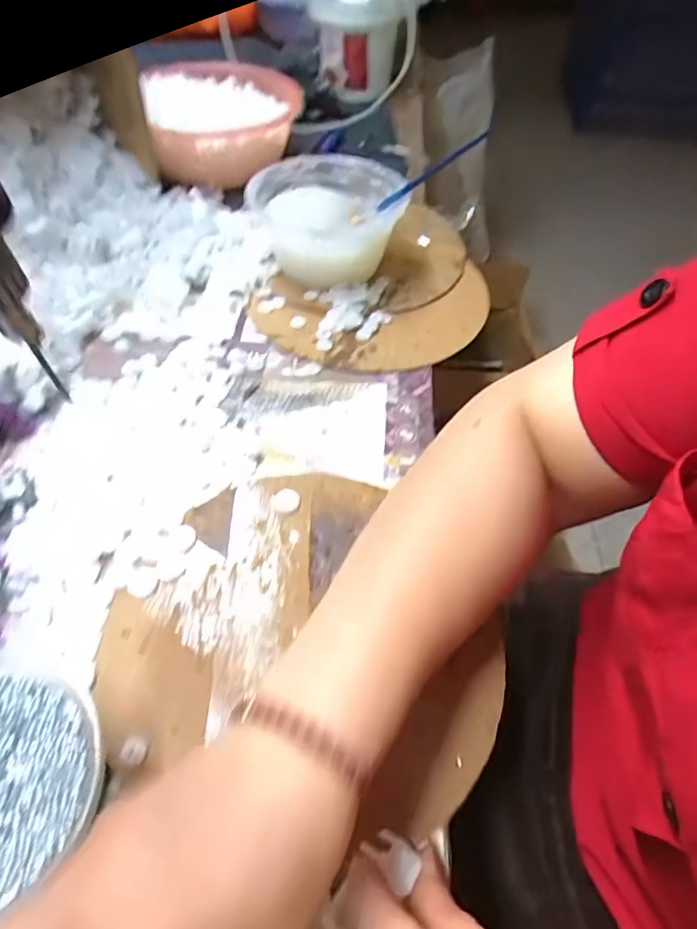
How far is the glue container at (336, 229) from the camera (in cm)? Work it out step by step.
Opposite edges: (244, 201), (410, 201)
Real span ≈ 16.6 cm
Span in pixels = 410 − 244 = 166 px
Focal length ≈ 530 px
Depth = focal length × real span ÷ span in pixels = 530 × 16.6 ÷ 166 = 53.0 cm
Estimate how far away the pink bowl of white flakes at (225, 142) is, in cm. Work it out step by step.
Opposite edges: (142, 102), (304, 102)
Real span ≈ 20.5 cm
Span in pixels = 304 − 142 = 162 px
Depth = focal length × real span ÷ span in pixels = 530 × 20.5 ÷ 162 = 67.1 cm
